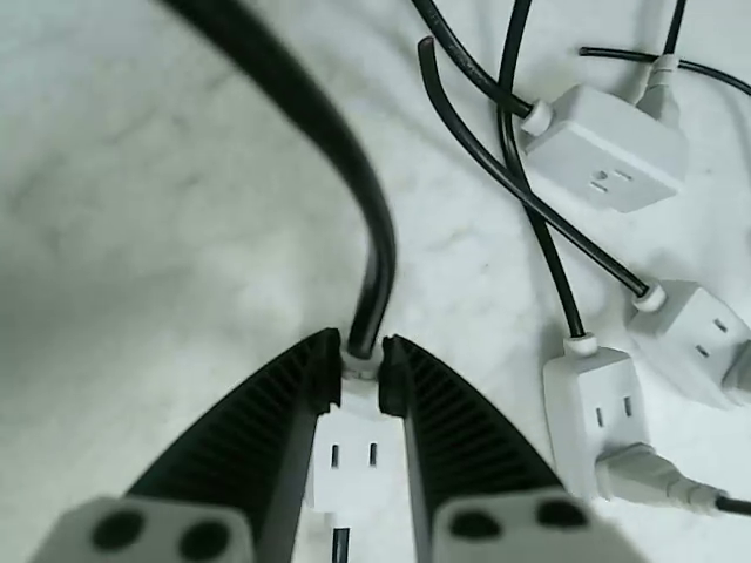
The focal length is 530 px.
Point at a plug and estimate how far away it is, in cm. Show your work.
Position in the image: (595, 146)
Edge pixels: (532, 112), (678, 189)
Apparent size = sqrt((678 - 532)**2 + (189 - 112)**2) = 165 px
Physical size ~ 5.3 cm
Distance from the camera = focal length * physical size / apparent size = 530 * 5.3 / 165 = 17.0 cm
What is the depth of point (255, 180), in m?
0.165
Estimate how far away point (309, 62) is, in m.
0.169
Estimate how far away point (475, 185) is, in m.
0.185
